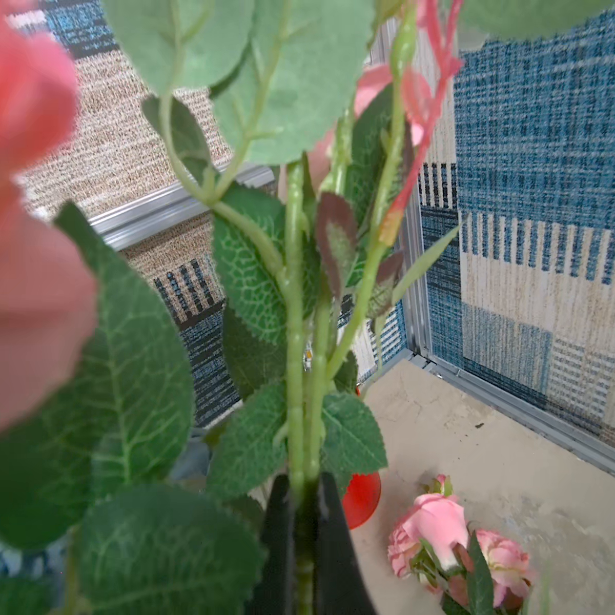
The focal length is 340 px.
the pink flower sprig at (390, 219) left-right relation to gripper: Right
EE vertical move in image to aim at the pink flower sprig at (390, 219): Up
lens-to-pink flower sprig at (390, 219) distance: 9 centimeters
